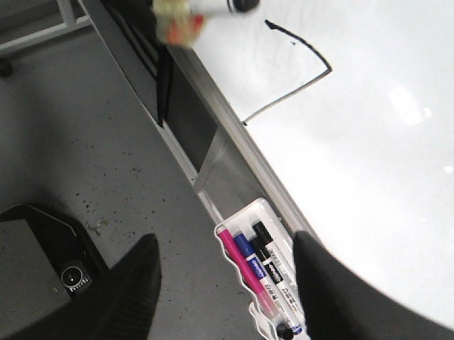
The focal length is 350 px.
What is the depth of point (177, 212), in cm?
113.4
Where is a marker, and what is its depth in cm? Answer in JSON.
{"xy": [270, 311], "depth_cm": 44.6}
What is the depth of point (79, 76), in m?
1.22
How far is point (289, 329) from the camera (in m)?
0.43
